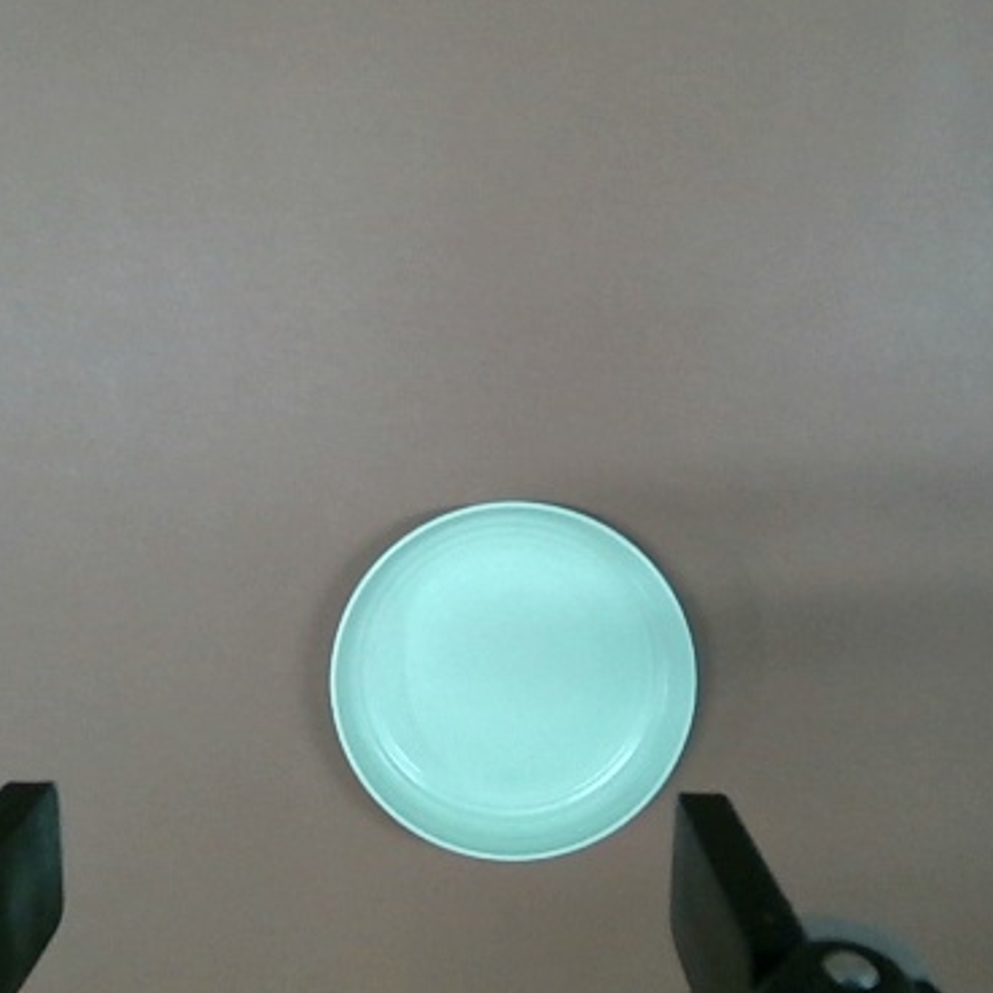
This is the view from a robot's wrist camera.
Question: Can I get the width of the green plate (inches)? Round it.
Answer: roughly 8 inches

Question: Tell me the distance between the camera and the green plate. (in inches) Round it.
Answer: roughly 23 inches

